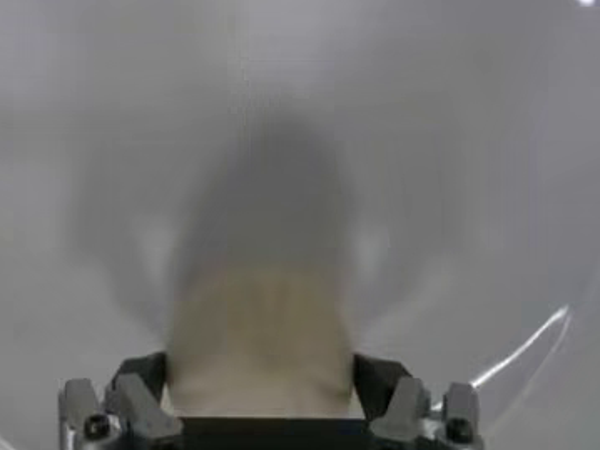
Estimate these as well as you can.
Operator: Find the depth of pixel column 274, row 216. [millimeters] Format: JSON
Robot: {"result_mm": 251}
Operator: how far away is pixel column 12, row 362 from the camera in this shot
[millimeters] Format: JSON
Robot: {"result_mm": 225}
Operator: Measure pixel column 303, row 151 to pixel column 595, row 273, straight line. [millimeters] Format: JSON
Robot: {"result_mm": 157}
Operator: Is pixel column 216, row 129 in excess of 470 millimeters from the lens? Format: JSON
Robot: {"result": false}
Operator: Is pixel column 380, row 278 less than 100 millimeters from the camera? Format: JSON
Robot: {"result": false}
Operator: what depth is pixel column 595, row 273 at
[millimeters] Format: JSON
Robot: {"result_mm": 287}
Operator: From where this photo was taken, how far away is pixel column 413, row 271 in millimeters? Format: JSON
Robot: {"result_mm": 263}
